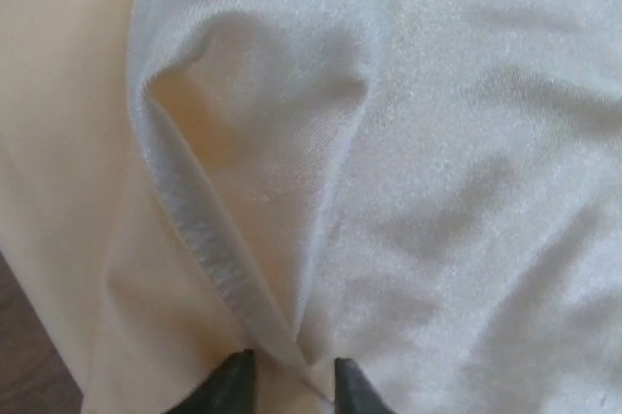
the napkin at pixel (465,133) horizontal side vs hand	Right
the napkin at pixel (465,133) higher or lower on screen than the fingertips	Higher
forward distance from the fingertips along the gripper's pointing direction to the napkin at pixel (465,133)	4.2 cm
